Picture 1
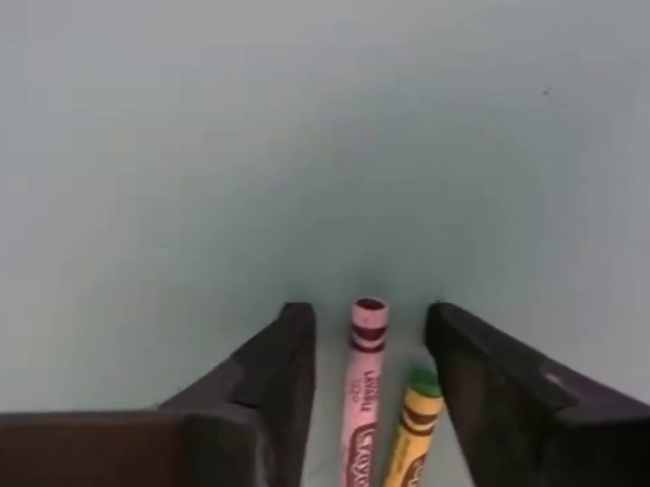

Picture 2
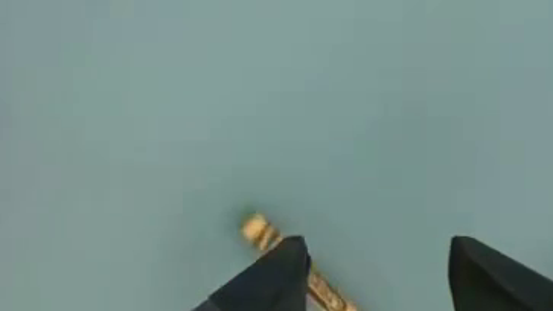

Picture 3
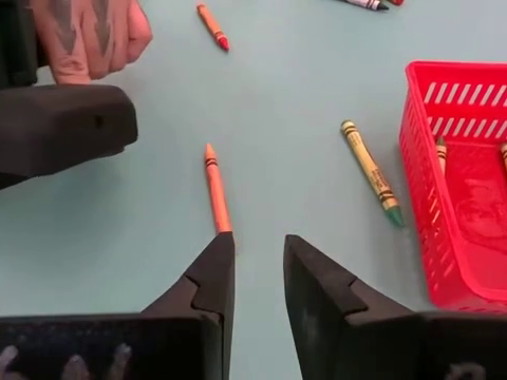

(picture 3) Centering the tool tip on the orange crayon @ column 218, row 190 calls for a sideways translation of 1.8 centimetres left.
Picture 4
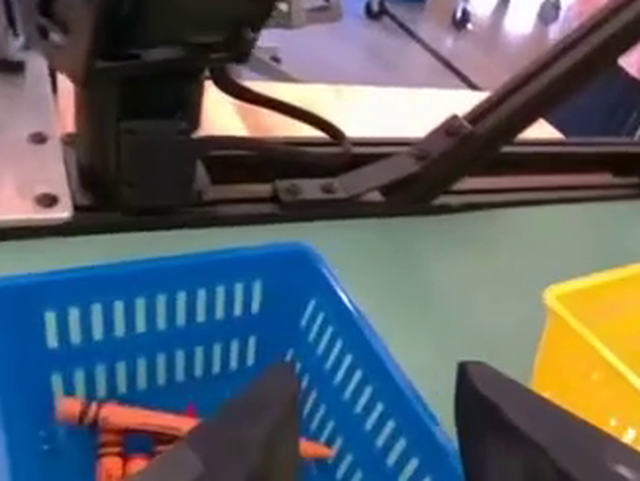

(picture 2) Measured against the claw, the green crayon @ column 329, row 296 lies left.
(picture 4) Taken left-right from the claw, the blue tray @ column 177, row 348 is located 6.0 centimetres left.
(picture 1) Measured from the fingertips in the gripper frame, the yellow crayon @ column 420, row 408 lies 1.0 centimetres right, 1.6 centimetres down and 1.2 centimetres back.
